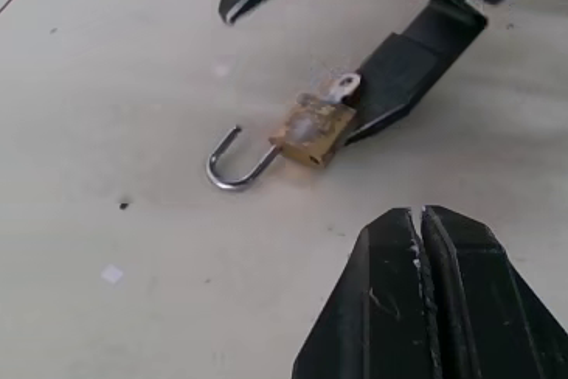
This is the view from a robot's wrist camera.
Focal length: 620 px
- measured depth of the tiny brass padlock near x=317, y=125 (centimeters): 20.8
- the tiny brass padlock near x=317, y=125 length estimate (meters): 0.039
